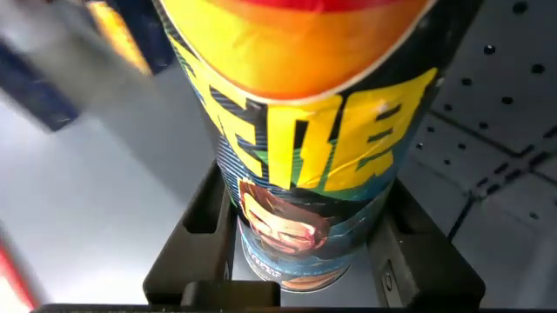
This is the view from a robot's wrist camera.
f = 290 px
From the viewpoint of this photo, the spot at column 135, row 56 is 0.307 meters away.
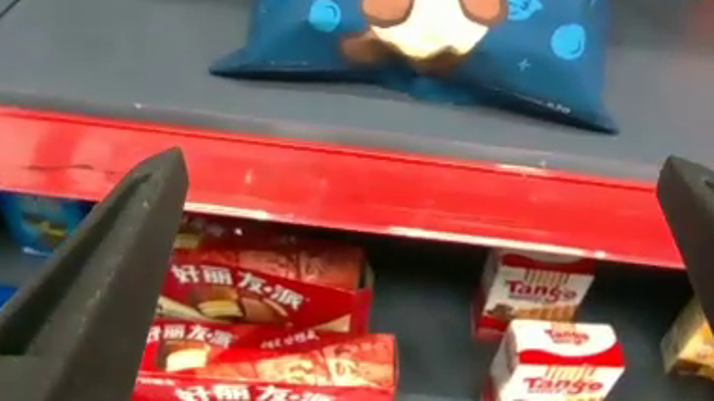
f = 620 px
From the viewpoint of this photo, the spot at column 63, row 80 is 0.308 meters away.
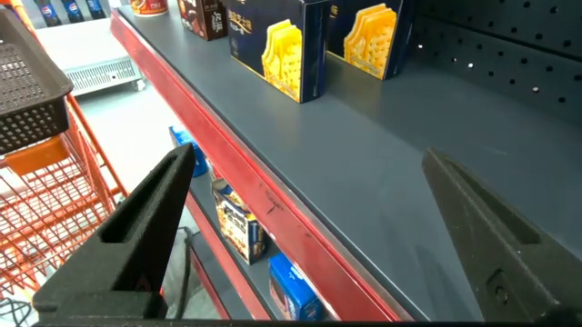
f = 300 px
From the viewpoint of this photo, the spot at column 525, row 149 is 0.296 meters away.
